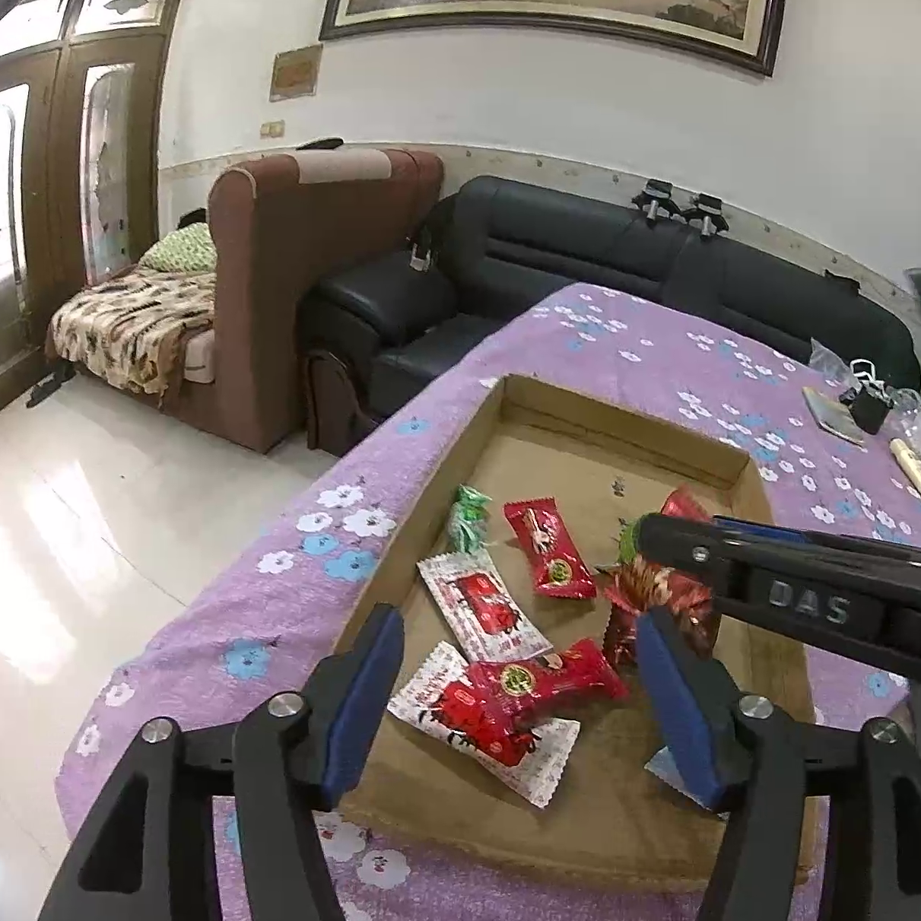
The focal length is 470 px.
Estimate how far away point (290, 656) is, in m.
0.178
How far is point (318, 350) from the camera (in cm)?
125.0
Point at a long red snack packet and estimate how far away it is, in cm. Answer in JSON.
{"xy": [558, 572], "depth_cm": 23.4}
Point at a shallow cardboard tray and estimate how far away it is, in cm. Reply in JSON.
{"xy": [613, 826], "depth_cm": 15.3}
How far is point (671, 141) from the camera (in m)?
1.265
